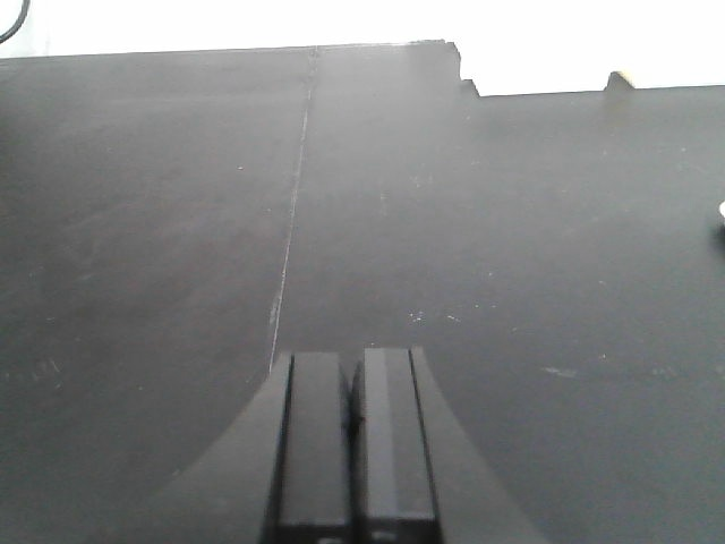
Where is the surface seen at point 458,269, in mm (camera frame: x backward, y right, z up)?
(-356, 69, -14)

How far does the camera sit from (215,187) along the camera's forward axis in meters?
0.453

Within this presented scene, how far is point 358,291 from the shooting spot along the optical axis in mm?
343

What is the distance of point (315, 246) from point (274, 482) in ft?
1.013

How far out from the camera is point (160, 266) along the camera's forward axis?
371 millimetres

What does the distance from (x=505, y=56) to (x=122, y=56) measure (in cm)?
48.7

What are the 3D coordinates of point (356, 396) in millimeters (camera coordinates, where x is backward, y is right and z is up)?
(-98, 1, -26)

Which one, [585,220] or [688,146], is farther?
[688,146]

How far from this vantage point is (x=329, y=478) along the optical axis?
3.14 inches

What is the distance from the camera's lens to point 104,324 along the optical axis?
32.9 centimetres

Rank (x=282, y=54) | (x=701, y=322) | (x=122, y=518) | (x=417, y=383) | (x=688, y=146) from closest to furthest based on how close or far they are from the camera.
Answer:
1. (x=417, y=383)
2. (x=122, y=518)
3. (x=701, y=322)
4. (x=688, y=146)
5. (x=282, y=54)

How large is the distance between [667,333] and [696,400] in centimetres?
4.4

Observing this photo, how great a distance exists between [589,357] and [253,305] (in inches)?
7.48

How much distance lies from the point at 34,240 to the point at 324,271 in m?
0.213

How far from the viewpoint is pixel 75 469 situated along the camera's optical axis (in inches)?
10.09

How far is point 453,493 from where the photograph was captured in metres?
0.074

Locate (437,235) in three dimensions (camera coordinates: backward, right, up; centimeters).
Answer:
(-38.7, 6.1, 0.9)

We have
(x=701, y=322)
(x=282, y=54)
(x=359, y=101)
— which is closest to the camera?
(x=701, y=322)

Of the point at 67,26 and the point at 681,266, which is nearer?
the point at 681,266

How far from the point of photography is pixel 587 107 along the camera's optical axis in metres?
0.544

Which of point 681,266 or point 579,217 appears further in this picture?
point 579,217

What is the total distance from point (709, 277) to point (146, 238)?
0.366 meters

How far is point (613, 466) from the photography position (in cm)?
24.6
